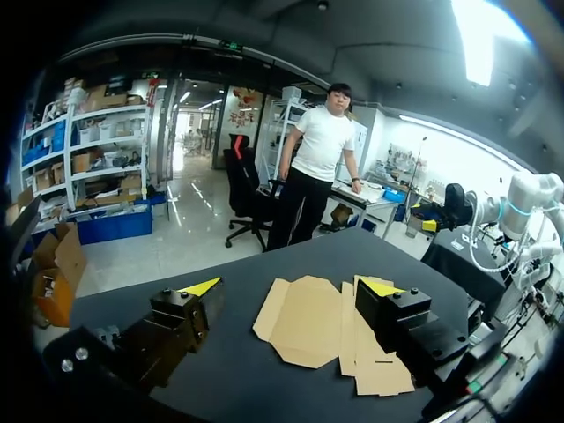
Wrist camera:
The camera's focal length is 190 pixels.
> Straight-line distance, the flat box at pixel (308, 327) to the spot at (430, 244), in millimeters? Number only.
1125
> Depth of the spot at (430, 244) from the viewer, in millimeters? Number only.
995
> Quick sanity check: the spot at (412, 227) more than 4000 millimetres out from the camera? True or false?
False
